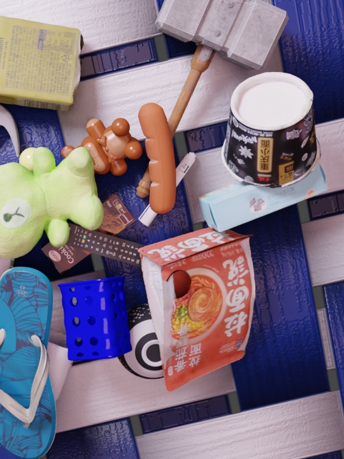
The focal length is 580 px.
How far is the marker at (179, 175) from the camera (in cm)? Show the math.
Edges: (193, 153), (142, 223)
True span across the view ≈ 13.5 cm
Apparent span = sqrt((193 - 142)^2 + (223 - 153)^2) = 87 px
Depth = focal length * true span / apparent span = 580 * 13.5 / 87 = 90.0 cm
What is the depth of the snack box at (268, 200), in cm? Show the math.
Edges: (203, 218), (324, 173)
True span across the view ≈ 19.4 cm
Apparent span = sqrt((324 - 203)^2 + (218 - 173)^2) = 129 px
Depth = focal length * true span / apparent span = 580 * 19.4 / 129 = 87.2 cm
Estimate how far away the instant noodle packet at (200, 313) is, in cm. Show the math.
Edges: (197, 229), (196, 377)
True span across the view ≈ 22.4 cm
Apparent span = sqrt((197 - 196)^2 + (377 - 229)^2) = 148 px
Depth = focal length * true span / apparent span = 580 * 22.4 / 148 = 87.8 cm
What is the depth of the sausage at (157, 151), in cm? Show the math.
Edges: (150, 102), (165, 213)
True span across the view ≈ 16.1 cm
Apparent span = sqrt((165 - 150)^2 + (213 - 102)^2) = 112 px
Depth = focal length * true span / apparent span = 580 * 16.1 / 112 = 83.4 cm
